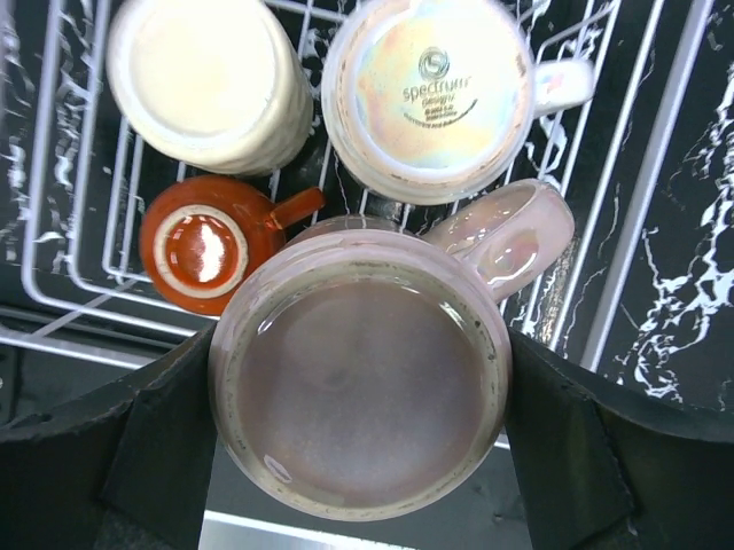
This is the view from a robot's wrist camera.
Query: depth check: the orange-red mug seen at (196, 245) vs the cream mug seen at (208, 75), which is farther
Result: The orange-red mug is the farther one.
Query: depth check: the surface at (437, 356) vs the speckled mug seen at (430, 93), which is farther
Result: The speckled mug seen at (430, 93) is the farther one.
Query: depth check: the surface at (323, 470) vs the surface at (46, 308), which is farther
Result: The surface at (46, 308) is the farther one.
